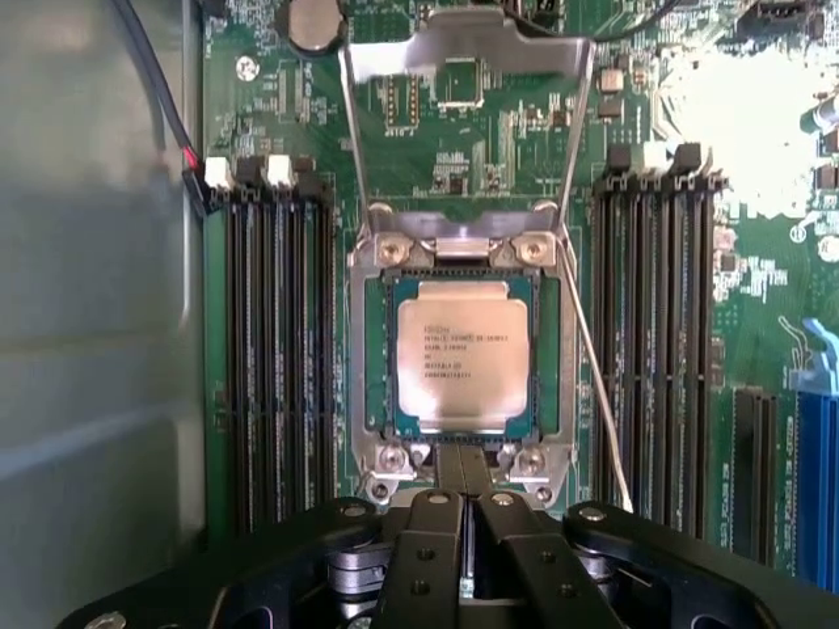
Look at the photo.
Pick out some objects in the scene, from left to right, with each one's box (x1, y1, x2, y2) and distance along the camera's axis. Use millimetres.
1. green motherboard: [203, 0, 839, 573], 177 mm
2. black memory slot: [223, 211, 243, 532], 177 mm
3. black memory slot: [228, 204, 252, 535], 182 mm
4. black memory slot: [256, 203, 281, 524], 179 mm
5. black memory slot: [279, 202, 307, 518], 183 mm
6. black memory slot: [312, 204, 334, 503], 182 mm
7. metal CPU socket bracket: [340, 7, 595, 506], 169 mm
8. black memory slot: [591, 191, 621, 502], 171 mm
9. black expansion slot: [593, 144, 726, 536], 170 mm
10. black memory slot: [617, 193, 642, 510], 171 mm
11. black memory slot: [632, 191, 654, 514], 170 mm
12. black memory slot: [650, 193, 673, 524], 169 mm
13. black memory slot: [662, 194, 684, 527], 172 mm
14. black memory slot: [682, 189, 711, 536], 170 mm
15. black expansion slot: [732, 388, 777, 566], 165 mm
16. blue expansion slot: [790, 320, 839, 594], 162 mm

